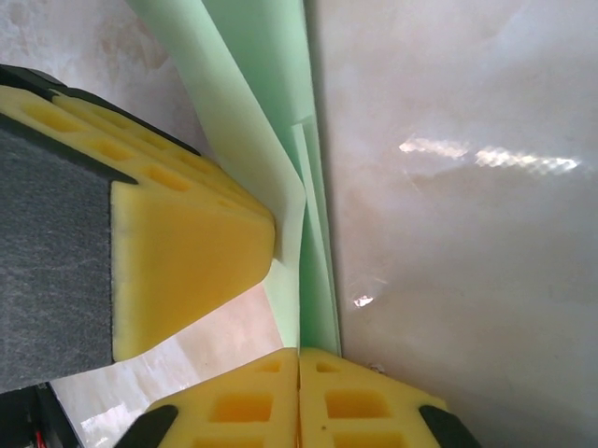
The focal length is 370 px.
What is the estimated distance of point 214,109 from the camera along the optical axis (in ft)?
0.353

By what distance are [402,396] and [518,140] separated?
0.157ft

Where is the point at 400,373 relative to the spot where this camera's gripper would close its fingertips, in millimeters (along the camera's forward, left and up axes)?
(-17, -20, 5)

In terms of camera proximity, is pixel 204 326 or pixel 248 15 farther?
pixel 204 326

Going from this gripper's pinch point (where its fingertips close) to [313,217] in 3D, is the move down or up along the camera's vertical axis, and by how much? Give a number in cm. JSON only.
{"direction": "up", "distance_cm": 3.8}

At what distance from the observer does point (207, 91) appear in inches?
4.28

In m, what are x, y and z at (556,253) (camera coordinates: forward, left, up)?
(0.055, -0.039, -0.004)

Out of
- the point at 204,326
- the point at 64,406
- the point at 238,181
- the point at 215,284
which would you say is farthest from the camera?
the point at 64,406

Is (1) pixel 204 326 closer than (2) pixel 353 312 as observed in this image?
No

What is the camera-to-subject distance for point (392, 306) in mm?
76

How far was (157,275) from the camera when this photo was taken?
0.065 meters

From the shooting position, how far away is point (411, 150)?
0.069m

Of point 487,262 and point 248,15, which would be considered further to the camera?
point 248,15

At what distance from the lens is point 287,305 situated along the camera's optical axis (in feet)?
0.311

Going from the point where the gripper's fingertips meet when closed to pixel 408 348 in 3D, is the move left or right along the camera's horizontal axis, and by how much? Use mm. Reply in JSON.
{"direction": "right", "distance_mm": 22}

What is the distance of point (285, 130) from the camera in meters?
0.089

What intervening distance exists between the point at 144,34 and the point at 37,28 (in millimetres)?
143

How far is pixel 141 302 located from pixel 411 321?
0.167 feet

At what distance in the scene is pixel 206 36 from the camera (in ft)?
0.344

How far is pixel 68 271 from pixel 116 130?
0.155 feet

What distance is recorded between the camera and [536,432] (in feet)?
0.196

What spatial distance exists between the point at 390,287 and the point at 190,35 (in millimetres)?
94

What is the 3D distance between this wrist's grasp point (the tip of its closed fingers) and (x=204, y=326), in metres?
0.049

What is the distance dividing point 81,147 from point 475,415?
85 mm

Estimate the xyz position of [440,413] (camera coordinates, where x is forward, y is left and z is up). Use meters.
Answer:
(0.061, -0.024, -0.031)

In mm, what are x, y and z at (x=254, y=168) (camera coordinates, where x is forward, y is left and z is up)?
(99, 12, 16)

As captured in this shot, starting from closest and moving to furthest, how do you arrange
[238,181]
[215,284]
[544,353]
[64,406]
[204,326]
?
[544,353] < [215,284] < [238,181] < [204,326] < [64,406]
